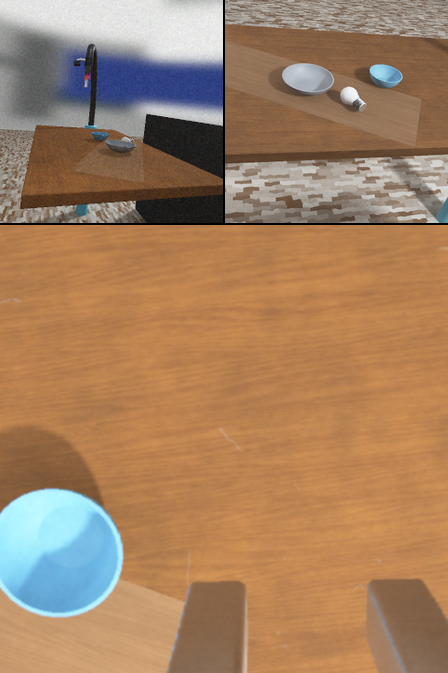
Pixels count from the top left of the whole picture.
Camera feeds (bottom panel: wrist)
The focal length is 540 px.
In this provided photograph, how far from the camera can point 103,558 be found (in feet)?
1.401

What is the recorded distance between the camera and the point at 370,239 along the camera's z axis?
0.376m

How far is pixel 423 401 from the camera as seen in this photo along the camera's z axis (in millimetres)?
399

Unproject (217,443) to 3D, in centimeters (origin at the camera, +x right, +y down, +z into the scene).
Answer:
(-0.5, -0.5, 41.3)

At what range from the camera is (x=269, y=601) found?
43.9 cm

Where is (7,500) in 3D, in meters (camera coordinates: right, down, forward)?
(-0.166, 0.039, 0.431)

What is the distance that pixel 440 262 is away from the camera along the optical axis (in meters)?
0.377

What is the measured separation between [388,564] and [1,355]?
33.7cm

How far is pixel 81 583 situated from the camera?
428 mm

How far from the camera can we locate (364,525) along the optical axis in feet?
1.385

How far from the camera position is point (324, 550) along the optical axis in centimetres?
42.8

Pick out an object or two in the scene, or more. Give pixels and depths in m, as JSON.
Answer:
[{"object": "bowl", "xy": [56, 552], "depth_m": 0.433}]
